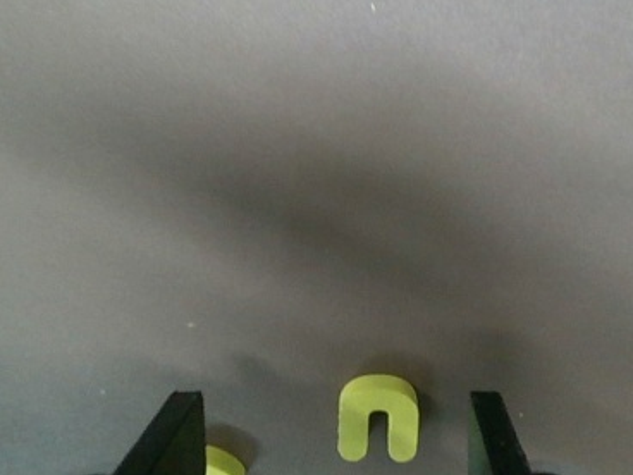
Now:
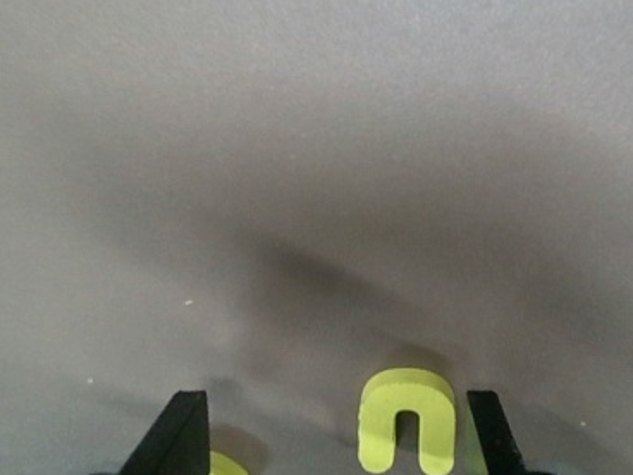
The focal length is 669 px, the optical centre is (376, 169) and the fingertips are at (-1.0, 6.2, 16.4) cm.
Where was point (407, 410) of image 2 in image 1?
[379, 410]
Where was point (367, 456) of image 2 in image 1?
[345, 448]
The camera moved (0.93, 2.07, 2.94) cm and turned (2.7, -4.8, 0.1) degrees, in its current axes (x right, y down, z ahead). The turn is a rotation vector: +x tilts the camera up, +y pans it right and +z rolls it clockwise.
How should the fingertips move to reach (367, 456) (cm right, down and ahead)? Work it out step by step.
Same point in image 1: (345, 448)
Lens distortion: small
With the camera's turn undone = (345, 448) rotated by (-2.7, 4.8, -0.1) degrees = (402, 486)
Parallax in x = 402 − 367 = 35 px
Pixels from centre = 402 − 376 = 26 px
Depth = (focal length × move right − pixels from centre × move ahead) / parallax = (669 × 0.93 − 26 × 2.94) / 35 = (622.17 − 76.44) / 35 = 545.73 / 35 = 15.6 cm
Right of the camera = (x − centre x) × depth / focal length = (367 − 376) × 15.6 / 669 = -0.2 cm
Down from the camera = (y − centre y) × depth / focal length = (456 − 169) × 15.6 / 669 = 6.7 cm
Offset = (right, down, depth) − fingertips = (-0.2, 6.7, 15.6) − (-1.0, 6.2, 16.4) = (0.8, 0.5, -0.8) cm
If I closed now, would that point be between the fingertips? yes
